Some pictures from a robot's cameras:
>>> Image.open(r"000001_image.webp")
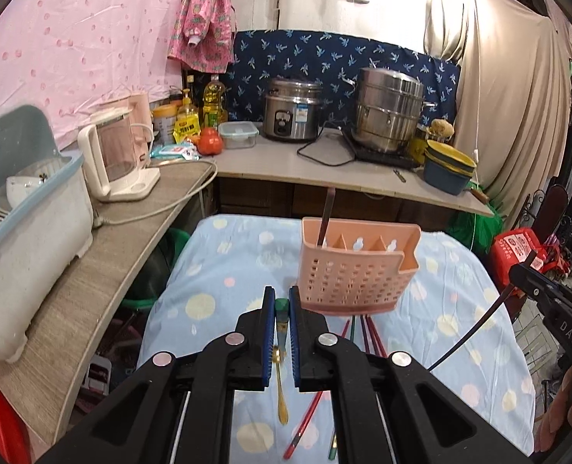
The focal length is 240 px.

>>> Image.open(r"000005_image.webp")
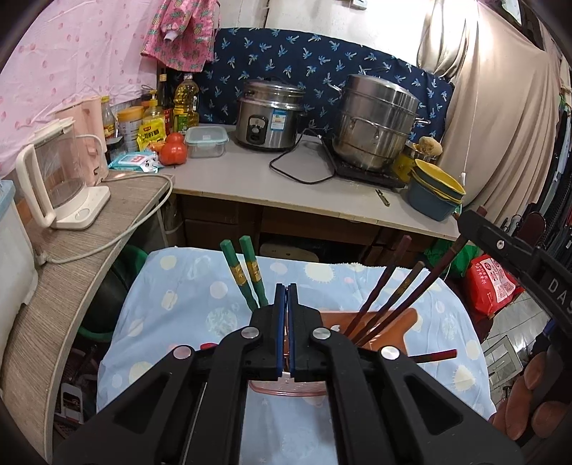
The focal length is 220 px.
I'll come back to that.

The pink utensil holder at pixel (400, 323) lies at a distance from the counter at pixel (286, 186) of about 47.9 cm.
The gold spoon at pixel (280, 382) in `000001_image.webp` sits 28.1 cm from the camera.
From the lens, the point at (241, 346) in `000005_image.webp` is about 6.9 cm away.
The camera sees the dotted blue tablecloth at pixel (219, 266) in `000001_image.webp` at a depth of 43.5 cm.
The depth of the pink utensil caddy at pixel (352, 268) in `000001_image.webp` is 30.7 cm.
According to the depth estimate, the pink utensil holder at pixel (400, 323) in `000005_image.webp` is 22.9 cm from the camera.
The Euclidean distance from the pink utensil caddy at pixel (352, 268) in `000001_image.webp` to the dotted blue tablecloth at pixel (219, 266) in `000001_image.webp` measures 25.1 cm.
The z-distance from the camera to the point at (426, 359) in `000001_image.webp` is 29.9 cm.
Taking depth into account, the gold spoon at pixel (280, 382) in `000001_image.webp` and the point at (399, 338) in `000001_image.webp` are 20.7 cm apart.
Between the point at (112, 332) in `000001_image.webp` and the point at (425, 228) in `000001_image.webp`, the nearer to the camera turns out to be the point at (112, 332) in `000001_image.webp`.
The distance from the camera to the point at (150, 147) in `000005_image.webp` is 59.0 cm.
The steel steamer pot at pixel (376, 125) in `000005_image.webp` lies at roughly 59.7 cm from the camera.
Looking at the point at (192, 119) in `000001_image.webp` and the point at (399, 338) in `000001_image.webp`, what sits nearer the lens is the point at (399, 338) in `000001_image.webp`.
